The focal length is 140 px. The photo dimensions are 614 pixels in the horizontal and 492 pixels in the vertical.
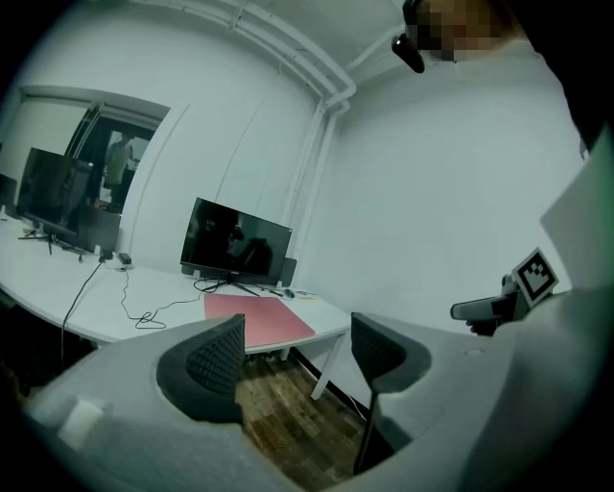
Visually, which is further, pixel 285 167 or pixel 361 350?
pixel 285 167

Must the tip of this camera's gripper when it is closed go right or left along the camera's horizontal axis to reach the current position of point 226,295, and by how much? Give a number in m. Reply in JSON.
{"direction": "left", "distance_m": 0.434}

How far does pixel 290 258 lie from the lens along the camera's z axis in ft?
3.827

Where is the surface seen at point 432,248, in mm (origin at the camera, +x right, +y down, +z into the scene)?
(798, 26, 740)

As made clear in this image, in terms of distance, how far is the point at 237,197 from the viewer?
98.6 centimetres

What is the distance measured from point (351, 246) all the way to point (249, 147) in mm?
1159

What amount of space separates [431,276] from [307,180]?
49.96 inches

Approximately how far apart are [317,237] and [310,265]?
292 millimetres

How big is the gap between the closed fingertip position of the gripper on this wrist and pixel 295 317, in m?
0.694

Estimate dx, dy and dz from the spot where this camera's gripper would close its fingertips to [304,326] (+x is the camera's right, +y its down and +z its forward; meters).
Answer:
(-0.010, 0.346, 0.540)

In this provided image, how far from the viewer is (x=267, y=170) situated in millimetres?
1098

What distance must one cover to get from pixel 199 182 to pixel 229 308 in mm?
834

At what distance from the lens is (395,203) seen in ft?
3.216

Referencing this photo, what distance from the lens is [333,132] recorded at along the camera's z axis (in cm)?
152.1

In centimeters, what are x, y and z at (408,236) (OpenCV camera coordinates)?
(70.6, -5.0, 87.1)

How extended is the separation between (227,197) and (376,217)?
1.139 meters

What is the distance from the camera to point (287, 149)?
117.9 cm

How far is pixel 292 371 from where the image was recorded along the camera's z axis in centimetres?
110.8

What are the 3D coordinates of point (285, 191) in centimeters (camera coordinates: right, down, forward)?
(-17.2, -46.0, 122.2)

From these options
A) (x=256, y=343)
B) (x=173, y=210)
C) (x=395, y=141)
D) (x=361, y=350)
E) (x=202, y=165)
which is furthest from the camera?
(x=395, y=141)

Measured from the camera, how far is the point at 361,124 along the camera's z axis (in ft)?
4.551

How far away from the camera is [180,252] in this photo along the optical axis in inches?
30.57

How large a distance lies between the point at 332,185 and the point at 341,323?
4.394 feet

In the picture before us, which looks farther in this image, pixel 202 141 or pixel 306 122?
pixel 306 122

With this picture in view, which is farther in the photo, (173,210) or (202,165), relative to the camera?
(202,165)

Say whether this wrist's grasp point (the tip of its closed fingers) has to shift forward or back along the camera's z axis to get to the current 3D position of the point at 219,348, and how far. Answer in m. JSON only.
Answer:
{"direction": "back", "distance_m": 0.056}

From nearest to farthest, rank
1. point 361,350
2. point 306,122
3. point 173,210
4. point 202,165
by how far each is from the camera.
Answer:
point 361,350 < point 173,210 < point 202,165 < point 306,122
